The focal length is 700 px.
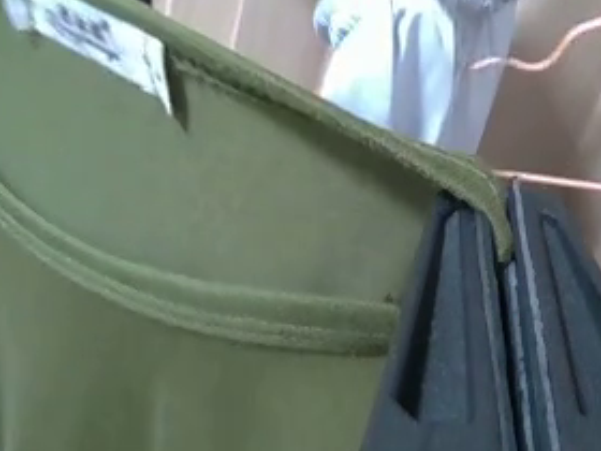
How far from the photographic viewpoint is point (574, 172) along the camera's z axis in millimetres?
667

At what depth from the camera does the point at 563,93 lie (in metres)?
0.65

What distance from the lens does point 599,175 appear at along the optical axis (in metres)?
0.65

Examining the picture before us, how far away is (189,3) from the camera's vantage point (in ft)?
3.17

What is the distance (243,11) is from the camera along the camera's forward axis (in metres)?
0.86

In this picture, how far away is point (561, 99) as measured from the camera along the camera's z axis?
0.66m

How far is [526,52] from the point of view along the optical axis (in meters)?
0.67

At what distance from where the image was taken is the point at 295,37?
82.0 centimetres

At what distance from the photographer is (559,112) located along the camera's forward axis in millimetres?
661
